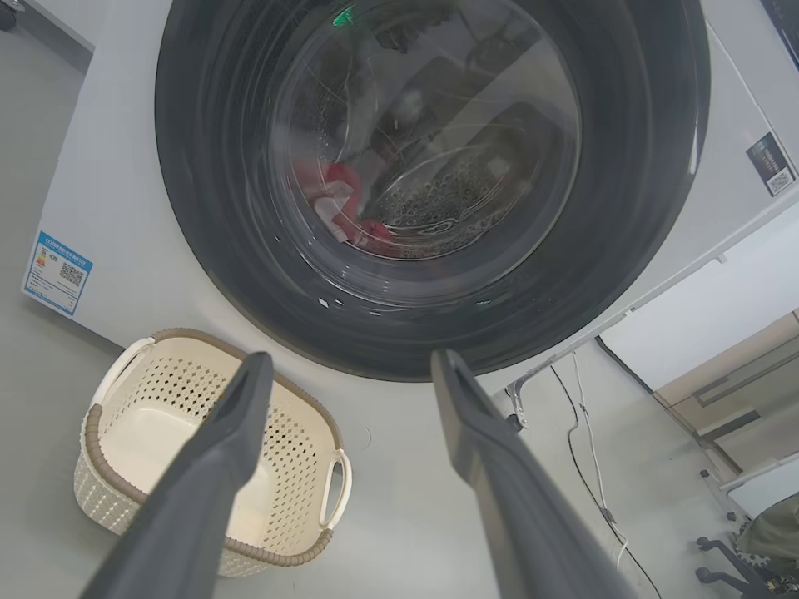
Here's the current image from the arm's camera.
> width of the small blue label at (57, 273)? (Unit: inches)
2.6 inches
